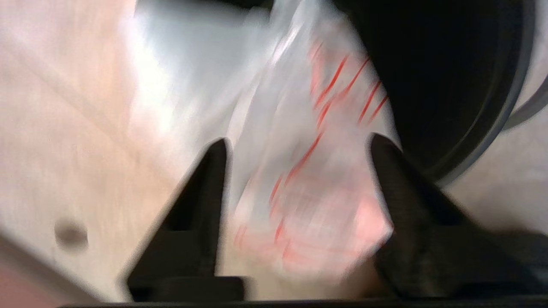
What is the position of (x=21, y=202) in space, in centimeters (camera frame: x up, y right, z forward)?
(-8.9, -47.8, 53.2)

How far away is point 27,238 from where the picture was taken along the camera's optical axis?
1.802 feet

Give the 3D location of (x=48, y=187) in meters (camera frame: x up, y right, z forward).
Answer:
(-0.059, -0.423, 0.525)

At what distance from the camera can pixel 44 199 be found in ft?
1.742

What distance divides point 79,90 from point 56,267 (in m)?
0.364

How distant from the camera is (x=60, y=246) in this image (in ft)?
1.817

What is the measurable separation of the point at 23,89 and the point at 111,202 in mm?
241

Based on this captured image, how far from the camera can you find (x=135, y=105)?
1.580 ft

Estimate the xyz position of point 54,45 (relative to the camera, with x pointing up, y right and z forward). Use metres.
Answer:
(0.180, -0.356, 0.456)

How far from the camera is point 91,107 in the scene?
485mm

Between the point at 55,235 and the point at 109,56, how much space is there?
0.369m

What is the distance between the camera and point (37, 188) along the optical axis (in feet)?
1.723

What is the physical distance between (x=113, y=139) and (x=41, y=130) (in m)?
0.130

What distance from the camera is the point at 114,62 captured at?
1.512 ft

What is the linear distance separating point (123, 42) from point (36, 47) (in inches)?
5.77

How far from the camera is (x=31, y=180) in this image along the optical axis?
1.711 ft

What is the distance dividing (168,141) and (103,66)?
159 millimetres

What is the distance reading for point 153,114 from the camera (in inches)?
19.03
